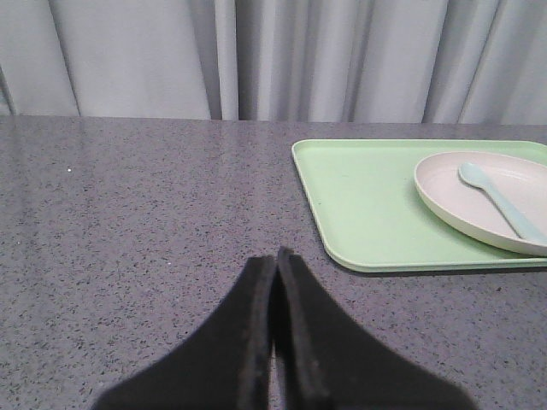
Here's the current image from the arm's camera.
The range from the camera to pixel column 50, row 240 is 37.7 cm.
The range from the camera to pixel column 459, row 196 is 47.5 cm.
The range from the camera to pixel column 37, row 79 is 59.8 cm.
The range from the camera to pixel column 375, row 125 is 67.6 cm.
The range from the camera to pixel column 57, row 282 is 33.2 cm.
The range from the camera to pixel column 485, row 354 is 29.5 cm.
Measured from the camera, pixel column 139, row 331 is 29.4 cm away.
